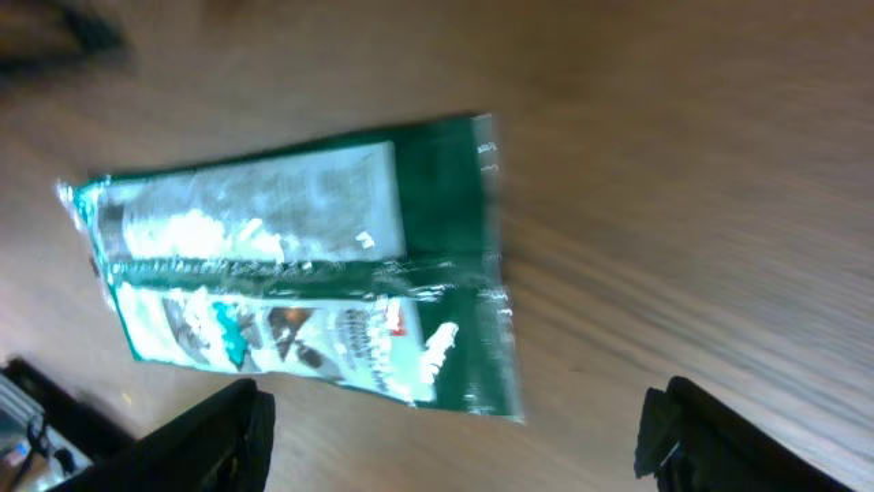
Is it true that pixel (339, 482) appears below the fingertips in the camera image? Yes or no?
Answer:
Yes.
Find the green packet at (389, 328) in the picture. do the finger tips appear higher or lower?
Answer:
In the picture, the finger tips appear lower than the green packet at (389, 328).
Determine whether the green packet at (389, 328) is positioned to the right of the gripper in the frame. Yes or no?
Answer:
no
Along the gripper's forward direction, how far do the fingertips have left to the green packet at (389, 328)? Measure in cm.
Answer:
Close to 11.4 centimetres.
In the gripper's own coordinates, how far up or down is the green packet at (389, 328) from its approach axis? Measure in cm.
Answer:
It's 6.1 centimetres down.
